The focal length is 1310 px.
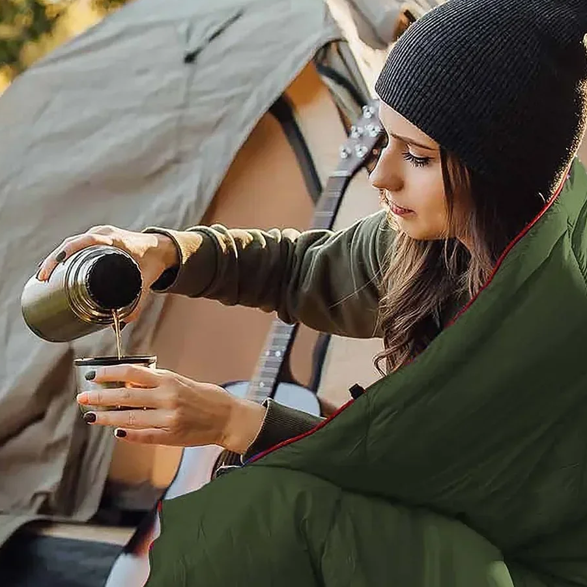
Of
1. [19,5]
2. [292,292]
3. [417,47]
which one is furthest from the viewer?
[19,5]

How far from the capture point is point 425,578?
54.6 inches

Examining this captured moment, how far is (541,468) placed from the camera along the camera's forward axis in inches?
58.1

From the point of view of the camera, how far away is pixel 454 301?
1.73m

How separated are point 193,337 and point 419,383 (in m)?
1.83

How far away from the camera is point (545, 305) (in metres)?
1.45

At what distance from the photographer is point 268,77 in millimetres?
3099

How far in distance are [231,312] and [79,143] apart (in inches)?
23.0

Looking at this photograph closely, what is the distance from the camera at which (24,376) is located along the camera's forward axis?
10.1 feet

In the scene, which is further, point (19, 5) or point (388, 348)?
point (19, 5)

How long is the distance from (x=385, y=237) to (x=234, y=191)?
129 centimetres

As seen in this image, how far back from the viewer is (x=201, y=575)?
1.34 metres

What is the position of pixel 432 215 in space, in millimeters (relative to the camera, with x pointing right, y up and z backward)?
(176, 97, -1654)

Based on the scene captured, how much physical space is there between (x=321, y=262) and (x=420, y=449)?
0.67 metres

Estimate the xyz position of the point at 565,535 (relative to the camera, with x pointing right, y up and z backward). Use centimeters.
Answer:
(32, -28, -151)

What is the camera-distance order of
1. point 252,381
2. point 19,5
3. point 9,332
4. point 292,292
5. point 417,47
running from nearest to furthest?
1. point 417,47
2. point 292,292
3. point 252,381
4. point 9,332
5. point 19,5

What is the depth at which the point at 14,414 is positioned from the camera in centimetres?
308

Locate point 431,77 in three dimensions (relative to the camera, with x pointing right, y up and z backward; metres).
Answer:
(0.17, 0.26, -1.62)

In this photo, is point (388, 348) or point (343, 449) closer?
point (343, 449)

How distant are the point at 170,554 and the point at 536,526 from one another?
0.42m

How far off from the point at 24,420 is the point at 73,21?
6136mm

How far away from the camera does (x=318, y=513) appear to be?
1377mm

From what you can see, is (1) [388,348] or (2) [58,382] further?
(2) [58,382]
